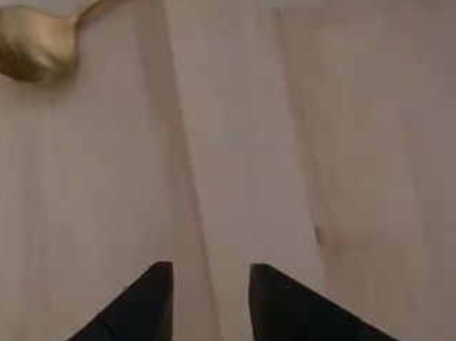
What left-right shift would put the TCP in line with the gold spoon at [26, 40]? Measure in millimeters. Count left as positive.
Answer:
70
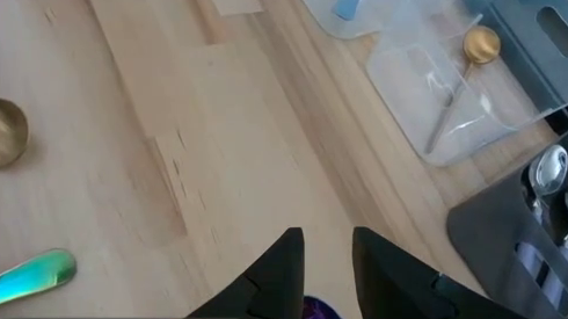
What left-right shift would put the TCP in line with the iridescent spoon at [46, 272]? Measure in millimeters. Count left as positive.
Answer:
144
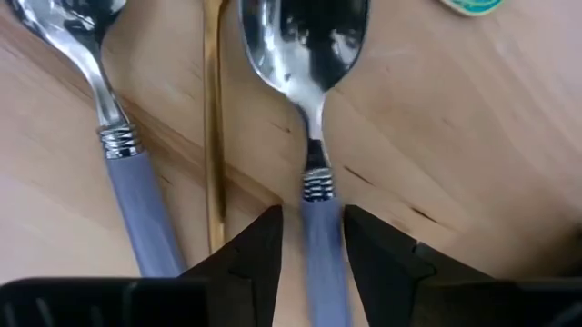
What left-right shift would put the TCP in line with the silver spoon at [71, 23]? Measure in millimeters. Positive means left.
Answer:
66
